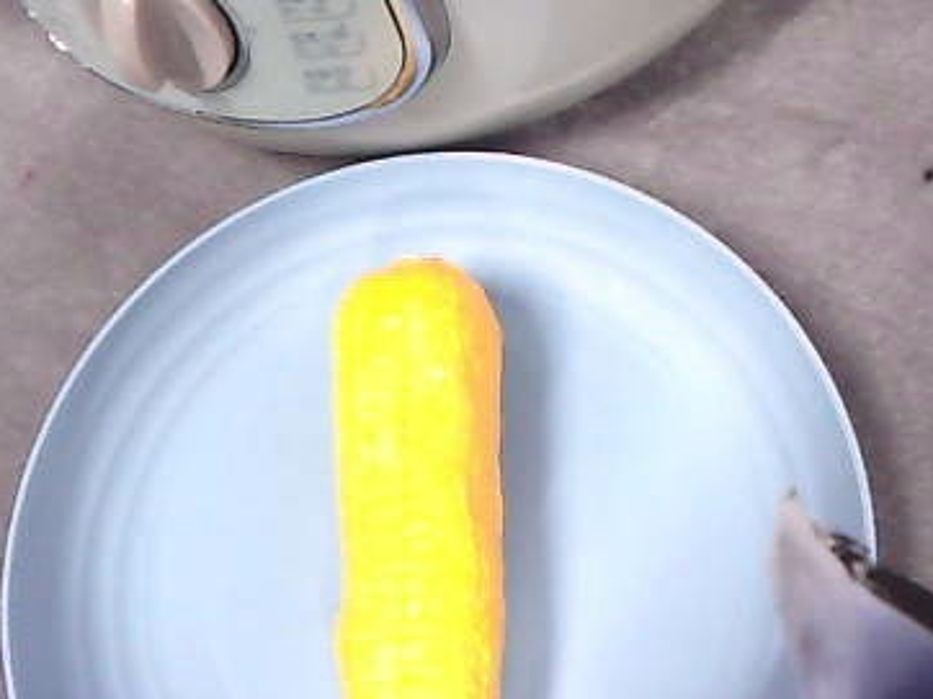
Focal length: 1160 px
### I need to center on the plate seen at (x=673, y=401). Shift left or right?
Right.

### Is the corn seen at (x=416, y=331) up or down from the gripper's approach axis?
Down.

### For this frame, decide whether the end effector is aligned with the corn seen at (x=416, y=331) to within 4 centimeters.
Yes.

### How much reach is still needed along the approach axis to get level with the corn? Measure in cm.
12.9 centimeters.

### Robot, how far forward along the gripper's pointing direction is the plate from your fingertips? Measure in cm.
14.2 centimeters.

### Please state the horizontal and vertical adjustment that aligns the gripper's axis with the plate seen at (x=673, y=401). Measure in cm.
Right: 7.2 centimeters and down: 4.7 centimeters.

